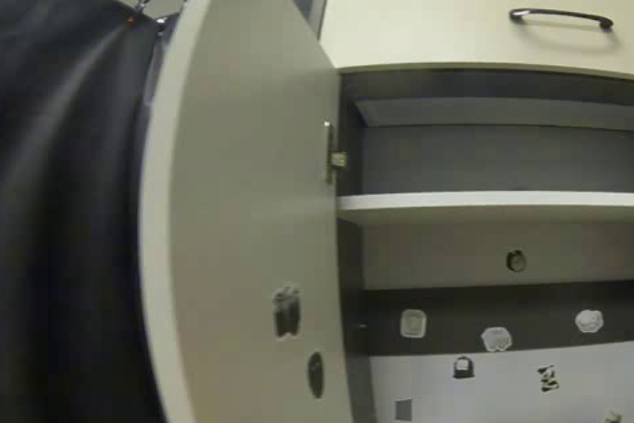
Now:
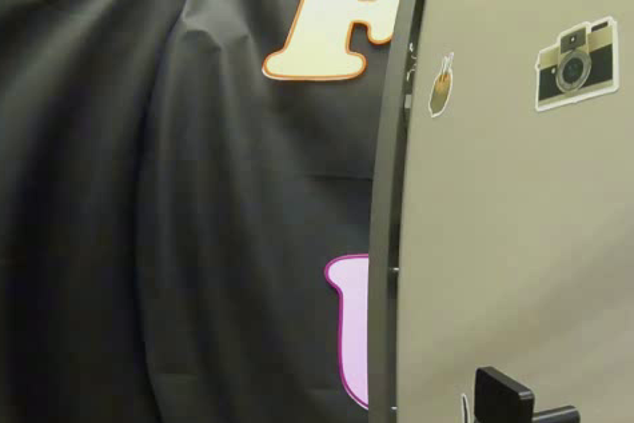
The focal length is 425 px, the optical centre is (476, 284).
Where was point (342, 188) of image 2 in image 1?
hidden
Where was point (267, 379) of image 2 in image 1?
hidden
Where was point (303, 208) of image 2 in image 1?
hidden
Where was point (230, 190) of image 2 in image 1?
hidden
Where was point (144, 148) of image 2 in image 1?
[123, 234]
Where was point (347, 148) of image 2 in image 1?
hidden
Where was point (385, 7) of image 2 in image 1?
hidden
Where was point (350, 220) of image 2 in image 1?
hidden
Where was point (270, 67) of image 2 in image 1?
hidden
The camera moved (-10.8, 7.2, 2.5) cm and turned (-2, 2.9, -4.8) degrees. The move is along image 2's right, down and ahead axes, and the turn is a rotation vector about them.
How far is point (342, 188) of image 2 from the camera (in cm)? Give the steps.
Same point in image 1: hidden, so can't triangulate
Depth ≈ 59.3 cm
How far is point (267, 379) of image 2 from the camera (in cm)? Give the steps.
Same point in image 1: hidden, so can't triangulate
Depth ≈ 60.2 cm
